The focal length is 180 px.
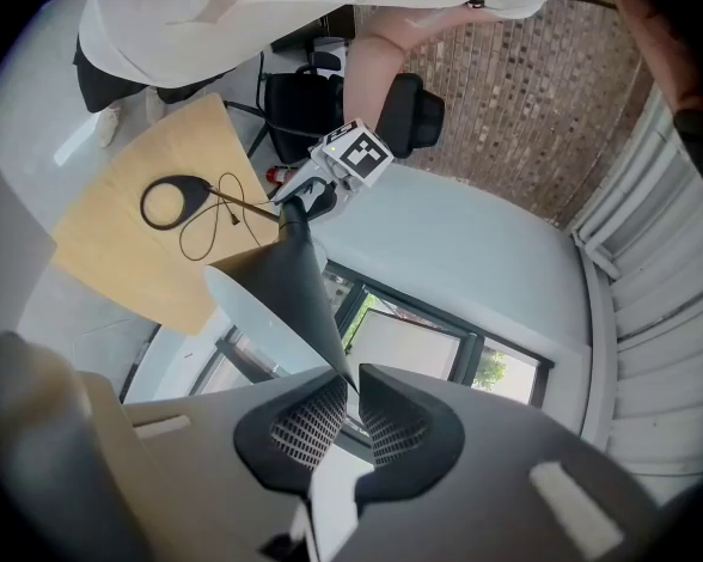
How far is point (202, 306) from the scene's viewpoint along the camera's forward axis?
0.59 metres

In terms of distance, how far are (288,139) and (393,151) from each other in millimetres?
668

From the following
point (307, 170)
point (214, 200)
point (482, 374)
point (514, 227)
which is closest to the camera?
point (307, 170)

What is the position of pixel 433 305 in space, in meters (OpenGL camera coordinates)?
(0.531, -0.160, -1.104)

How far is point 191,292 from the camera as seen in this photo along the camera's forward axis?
1.727ft

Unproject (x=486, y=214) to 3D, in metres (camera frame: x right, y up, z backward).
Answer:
(1.034, 0.508, -1.145)

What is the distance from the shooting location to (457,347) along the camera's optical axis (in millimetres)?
1086

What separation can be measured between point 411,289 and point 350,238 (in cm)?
50.1

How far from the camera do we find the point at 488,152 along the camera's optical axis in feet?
3.31

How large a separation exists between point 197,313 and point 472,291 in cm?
130.1

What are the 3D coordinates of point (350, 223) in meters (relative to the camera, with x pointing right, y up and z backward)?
(-0.004, 0.393, -1.185)

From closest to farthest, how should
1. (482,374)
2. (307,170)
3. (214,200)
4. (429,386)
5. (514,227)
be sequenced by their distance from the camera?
(429,386), (307,170), (214,200), (482,374), (514,227)

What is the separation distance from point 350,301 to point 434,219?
2.677 ft

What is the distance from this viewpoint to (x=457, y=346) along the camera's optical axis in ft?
3.58

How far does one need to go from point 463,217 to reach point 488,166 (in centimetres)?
55.2

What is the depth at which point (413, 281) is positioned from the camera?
1.01 m

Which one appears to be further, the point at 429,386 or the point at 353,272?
the point at 353,272

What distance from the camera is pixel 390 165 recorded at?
154.6cm

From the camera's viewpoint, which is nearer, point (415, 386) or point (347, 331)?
point (415, 386)

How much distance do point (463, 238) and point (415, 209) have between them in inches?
15.43

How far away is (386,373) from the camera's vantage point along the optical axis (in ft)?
0.31

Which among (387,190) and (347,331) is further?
(387,190)

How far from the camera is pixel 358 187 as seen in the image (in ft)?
0.89
